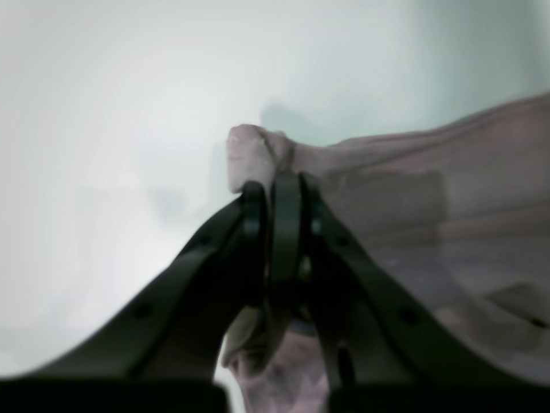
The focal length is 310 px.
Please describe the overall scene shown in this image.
A dark gripper extends from the bottom of the view and meets a crumpled, greyish fabric with folds. The fabric stretches towards the right side of the image, against a pale, plain background. Parts of the image are blurred.
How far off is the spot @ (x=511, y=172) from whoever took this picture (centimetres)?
13.8 centimetres.
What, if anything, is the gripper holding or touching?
A piece of greyish fabric.
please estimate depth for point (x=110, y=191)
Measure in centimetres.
14.1 centimetres.
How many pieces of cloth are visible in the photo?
One piece of cloth is visible.
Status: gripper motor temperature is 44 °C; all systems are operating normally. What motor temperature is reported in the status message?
The reported gripper motor temperature is 44 °C.
